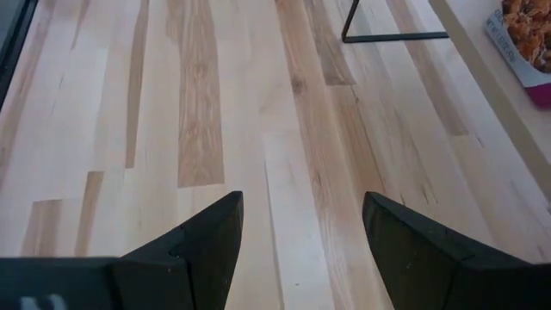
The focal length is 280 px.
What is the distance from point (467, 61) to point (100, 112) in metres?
0.350

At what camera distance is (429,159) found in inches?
12.36

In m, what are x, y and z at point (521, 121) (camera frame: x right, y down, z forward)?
(0.143, -0.020, 0.163)

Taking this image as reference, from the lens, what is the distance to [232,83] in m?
0.341

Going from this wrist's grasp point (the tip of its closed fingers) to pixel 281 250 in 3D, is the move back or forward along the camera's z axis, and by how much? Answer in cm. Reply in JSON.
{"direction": "forward", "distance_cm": 15.0}

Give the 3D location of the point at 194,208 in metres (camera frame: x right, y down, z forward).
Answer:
(-0.081, 0.051, 0.270)

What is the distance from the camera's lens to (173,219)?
0.263 m

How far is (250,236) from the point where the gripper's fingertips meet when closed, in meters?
0.167

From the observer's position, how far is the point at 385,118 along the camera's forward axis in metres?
0.336

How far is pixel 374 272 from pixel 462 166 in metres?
0.163

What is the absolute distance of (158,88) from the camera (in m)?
0.328

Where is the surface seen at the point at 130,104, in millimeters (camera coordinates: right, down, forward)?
(-168, -59, 315)

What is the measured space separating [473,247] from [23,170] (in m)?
0.361

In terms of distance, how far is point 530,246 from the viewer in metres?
0.276

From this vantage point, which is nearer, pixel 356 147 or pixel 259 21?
pixel 356 147

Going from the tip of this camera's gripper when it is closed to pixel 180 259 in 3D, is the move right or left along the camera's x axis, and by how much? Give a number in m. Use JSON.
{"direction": "left", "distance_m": 0.031}

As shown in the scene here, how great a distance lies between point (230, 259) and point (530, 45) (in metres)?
0.209

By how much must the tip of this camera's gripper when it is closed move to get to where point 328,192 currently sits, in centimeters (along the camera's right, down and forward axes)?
(4.1, 1.9, 17.9)

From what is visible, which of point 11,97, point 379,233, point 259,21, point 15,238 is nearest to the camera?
point 379,233

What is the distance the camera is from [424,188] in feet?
0.977

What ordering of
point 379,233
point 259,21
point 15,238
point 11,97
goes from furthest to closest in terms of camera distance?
point 259,21
point 11,97
point 15,238
point 379,233

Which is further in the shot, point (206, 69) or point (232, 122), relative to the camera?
point (206, 69)

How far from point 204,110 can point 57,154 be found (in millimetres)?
155

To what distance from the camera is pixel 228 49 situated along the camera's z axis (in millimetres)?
365

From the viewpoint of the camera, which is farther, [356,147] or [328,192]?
[356,147]

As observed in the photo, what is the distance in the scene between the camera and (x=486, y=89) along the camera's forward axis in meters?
0.181

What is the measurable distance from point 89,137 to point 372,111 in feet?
1.047
